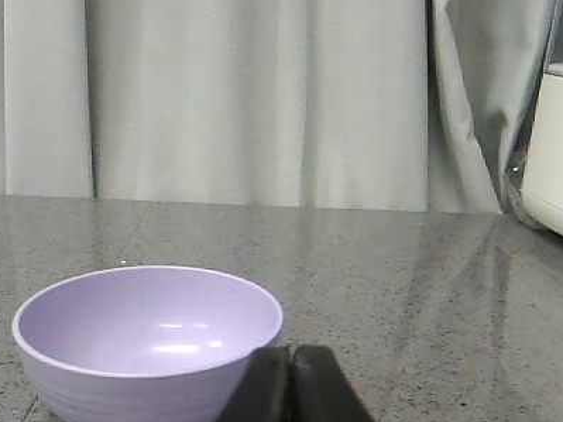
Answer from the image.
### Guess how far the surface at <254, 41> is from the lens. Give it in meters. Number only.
0.767

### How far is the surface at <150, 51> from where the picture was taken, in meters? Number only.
0.774

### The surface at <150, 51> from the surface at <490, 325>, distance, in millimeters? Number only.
471

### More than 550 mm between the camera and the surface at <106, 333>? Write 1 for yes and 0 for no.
0

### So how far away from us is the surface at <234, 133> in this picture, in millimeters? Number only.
789

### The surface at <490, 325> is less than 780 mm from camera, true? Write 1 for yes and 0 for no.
1

